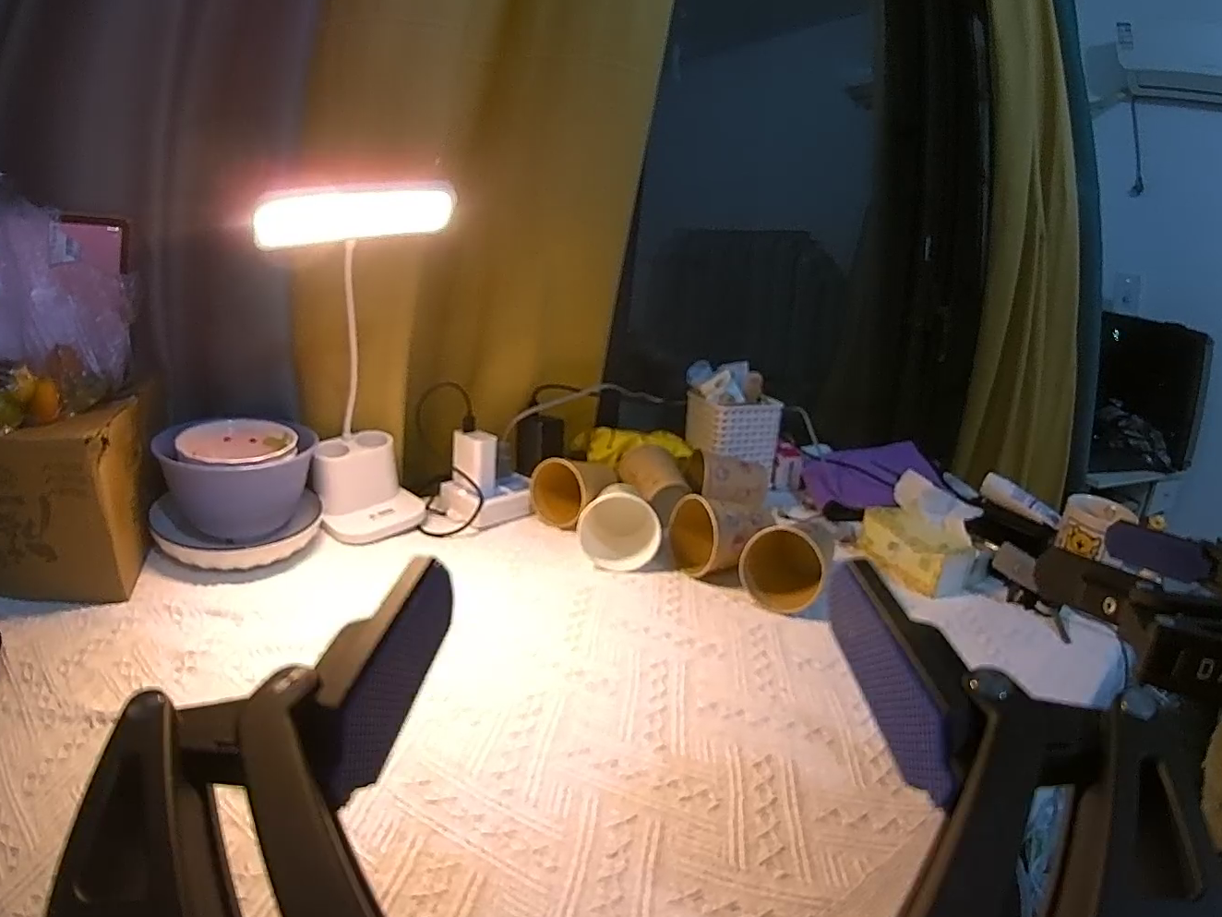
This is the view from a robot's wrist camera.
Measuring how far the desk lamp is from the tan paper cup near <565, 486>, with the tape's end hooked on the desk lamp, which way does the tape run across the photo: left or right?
right
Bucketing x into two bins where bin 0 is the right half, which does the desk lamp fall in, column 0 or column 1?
column 1
